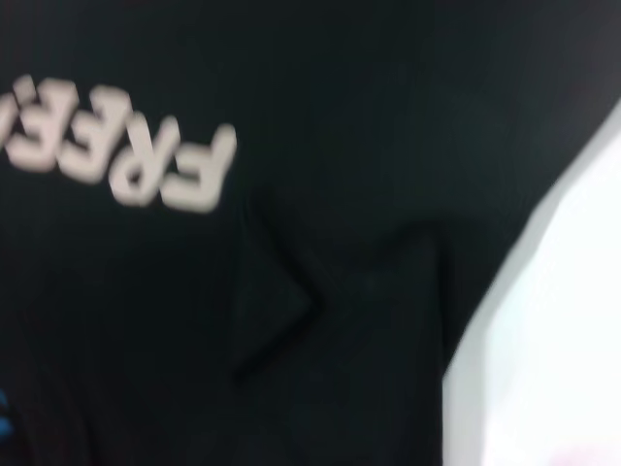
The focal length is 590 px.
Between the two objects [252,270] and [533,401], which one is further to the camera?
[252,270]

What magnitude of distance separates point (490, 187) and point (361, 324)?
0.083 meters

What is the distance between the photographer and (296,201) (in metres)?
0.287

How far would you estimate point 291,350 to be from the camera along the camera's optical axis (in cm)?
26.3

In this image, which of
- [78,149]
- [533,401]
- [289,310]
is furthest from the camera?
[78,149]

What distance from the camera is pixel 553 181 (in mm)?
254

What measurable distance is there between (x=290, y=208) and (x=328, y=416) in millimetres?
99

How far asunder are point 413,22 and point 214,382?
0.202 m

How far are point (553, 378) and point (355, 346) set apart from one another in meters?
0.079

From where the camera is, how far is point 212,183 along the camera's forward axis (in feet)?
0.995

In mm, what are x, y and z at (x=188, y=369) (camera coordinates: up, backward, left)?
(-63, -276, 60)

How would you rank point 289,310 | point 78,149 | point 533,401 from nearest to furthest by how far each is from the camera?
point 533,401 < point 289,310 < point 78,149

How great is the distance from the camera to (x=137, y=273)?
30.0cm

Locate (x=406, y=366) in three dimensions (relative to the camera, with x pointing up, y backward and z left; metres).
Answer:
(-0.055, -0.247, -0.038)

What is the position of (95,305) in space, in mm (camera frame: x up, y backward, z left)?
(-36, -301, 112)

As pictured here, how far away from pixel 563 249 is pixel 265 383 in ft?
0.458

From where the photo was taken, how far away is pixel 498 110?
10.68 inches

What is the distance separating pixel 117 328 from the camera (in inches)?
11.55

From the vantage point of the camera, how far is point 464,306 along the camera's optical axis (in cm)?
24.8

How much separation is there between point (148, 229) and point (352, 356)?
127 mm

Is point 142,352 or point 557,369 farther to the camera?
point 142,352

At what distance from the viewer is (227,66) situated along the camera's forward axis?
1.066 feet

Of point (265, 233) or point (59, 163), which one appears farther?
point (59, 163)
